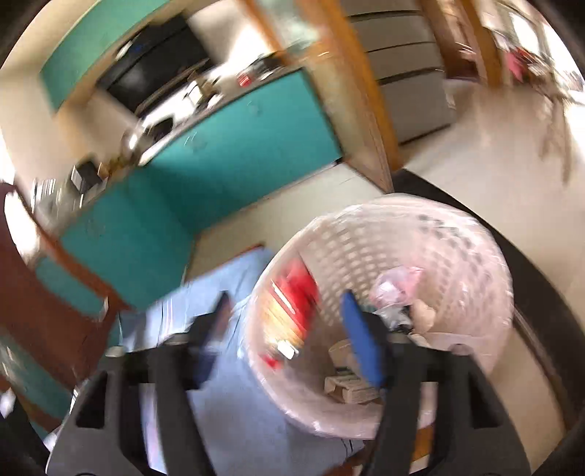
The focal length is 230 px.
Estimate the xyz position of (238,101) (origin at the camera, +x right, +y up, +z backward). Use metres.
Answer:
(-0.318, 0.842, -1.187)

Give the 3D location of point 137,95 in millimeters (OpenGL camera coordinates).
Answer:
(-1243, 1160, -1235)

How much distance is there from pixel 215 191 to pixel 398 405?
157.9cm

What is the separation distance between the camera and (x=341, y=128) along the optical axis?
1.216 metres

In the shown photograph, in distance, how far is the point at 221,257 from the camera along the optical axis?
52.43 inches

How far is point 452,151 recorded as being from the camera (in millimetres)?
1060

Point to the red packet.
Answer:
[293,293]

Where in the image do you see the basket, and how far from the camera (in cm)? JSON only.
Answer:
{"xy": [402, 209], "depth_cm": 26.7}

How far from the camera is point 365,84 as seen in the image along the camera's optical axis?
30.71 inches

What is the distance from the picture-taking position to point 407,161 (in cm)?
119.7

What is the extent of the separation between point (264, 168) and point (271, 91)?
525mm

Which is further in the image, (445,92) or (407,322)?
(445,92)

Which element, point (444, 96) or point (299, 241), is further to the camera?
point (444, 96)

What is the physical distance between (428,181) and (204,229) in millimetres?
1521

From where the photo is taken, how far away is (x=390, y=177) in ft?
3.227

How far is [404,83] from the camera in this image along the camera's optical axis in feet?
3.548

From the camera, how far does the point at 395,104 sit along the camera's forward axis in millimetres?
1164

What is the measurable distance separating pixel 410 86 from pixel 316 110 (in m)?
0.689
